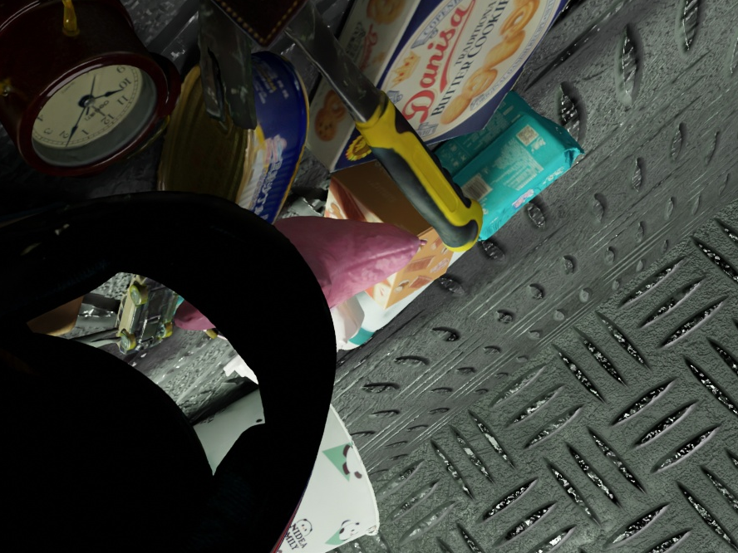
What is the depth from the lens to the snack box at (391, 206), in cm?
66.3
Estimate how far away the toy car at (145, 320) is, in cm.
59.5
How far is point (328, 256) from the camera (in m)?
0.515
